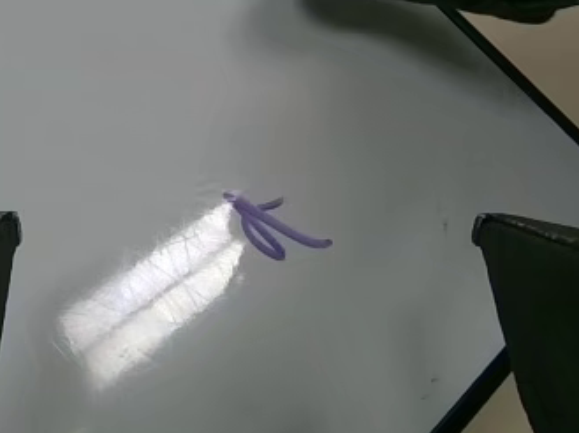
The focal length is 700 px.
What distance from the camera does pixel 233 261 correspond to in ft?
0.514

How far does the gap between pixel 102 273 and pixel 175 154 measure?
0.116ft

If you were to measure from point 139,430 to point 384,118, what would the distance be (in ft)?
0.335

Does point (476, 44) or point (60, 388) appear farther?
point (476, 44)

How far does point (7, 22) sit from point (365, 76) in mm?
96

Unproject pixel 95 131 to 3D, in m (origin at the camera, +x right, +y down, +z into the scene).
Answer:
(-0.046, -0.020, 0.161)

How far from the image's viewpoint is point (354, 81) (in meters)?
0.192

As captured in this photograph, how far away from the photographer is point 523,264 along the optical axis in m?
0.099

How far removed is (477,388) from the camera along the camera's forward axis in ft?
0.515

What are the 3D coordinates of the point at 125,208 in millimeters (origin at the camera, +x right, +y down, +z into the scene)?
(-37, -2, 154)

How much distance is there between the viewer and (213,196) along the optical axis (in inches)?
6.40

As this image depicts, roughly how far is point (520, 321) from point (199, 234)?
77 millimetres

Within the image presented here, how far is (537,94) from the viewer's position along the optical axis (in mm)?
207

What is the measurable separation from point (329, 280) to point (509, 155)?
6.8 cm

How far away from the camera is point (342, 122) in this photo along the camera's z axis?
7.25 inches

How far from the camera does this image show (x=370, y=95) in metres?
0.191

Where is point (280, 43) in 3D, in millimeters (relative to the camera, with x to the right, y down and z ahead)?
(-3, -48, 191)

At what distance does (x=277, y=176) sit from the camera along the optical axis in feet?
0.559

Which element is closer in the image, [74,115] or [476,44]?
[74,115]

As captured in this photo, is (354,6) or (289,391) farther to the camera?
(354,6)

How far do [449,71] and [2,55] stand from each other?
12.3 cm
